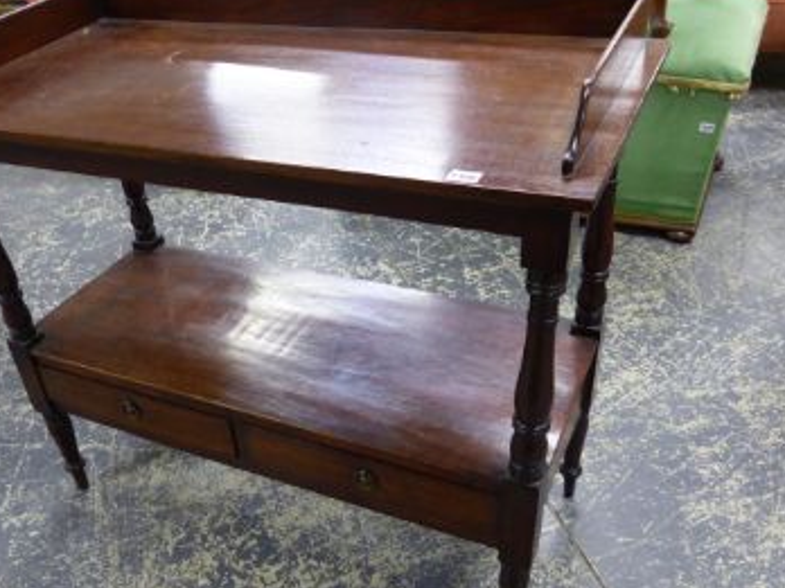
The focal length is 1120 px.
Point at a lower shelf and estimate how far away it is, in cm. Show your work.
Position in the image: (301, 370)
Edge pixels: (43, 334), (576, 406)
Size in pixels = sqrt((576 - 43)^2 + (406 - 334)^2) = 538 px
Actual size ≈ 82.6 cm
Distance from the camera = focal length * actual size / size in pixels = 1120 * 82.6 / 538 = 172.0 cm
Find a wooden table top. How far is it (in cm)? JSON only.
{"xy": [305, 100], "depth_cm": 145.9}
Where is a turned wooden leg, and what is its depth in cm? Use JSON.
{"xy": [528, 447], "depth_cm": 142.6}
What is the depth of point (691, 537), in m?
1.83
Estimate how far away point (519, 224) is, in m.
1.26
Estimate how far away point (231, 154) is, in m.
1.35
